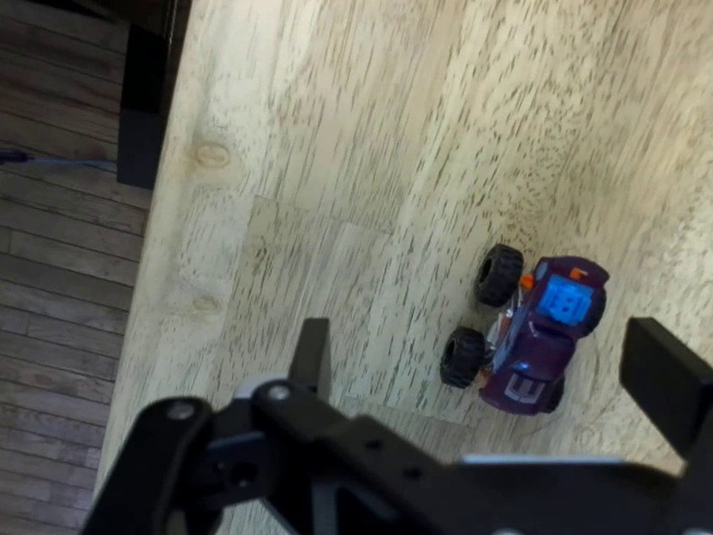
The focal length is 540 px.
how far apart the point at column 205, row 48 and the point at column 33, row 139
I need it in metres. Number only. 1.107
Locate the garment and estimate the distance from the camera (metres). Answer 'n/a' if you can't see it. n/a
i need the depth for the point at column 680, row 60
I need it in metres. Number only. 0.227
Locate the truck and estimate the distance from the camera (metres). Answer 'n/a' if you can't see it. column 535, row 338, 0.205 meters
